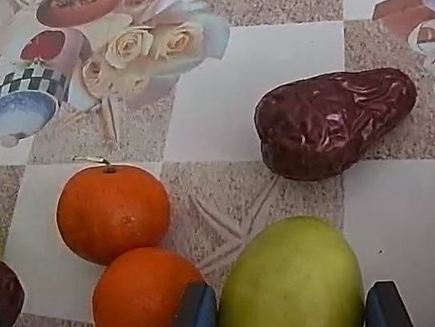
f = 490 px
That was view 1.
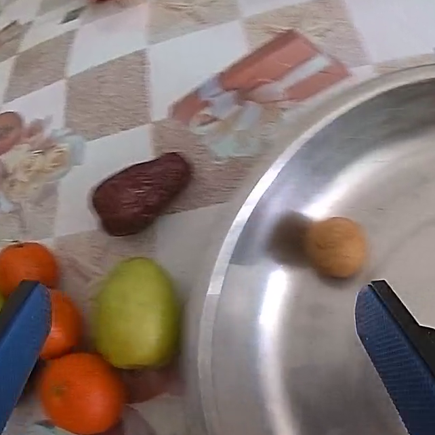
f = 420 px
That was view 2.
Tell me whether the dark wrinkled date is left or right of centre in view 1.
right
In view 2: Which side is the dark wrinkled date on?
left
